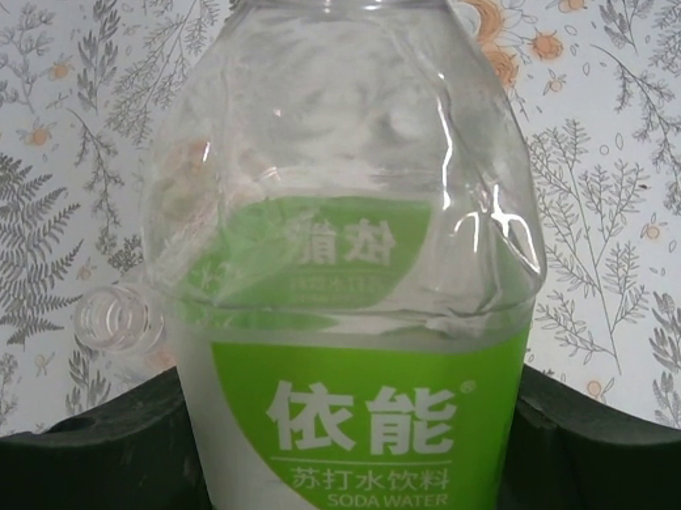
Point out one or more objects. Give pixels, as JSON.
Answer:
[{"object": "green label", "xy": [356, 344]}]

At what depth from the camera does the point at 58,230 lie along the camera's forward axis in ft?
1.333

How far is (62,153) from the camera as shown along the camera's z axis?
41.7 cm

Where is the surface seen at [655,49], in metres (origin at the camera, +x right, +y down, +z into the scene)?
(0.214, -0.140, 0.342)

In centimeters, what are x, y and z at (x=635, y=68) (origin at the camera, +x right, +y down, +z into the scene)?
(20.0, -12.7, 34.2)

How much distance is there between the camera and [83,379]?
382 millimetres

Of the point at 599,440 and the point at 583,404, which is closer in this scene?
the point at 599,440

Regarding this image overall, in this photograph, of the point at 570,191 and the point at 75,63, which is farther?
the point at 75,63

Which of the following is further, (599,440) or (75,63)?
(75,63)

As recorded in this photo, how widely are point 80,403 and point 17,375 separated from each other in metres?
0.059

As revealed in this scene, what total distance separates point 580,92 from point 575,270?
12.3 centimetres

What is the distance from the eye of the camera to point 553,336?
32.5 centimetres

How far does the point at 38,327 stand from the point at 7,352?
0.032m

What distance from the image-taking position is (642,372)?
0.311m

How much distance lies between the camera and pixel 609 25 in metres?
0.350

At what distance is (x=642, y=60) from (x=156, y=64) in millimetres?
359

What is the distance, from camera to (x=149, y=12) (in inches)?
16.67

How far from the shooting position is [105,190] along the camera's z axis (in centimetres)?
40.4
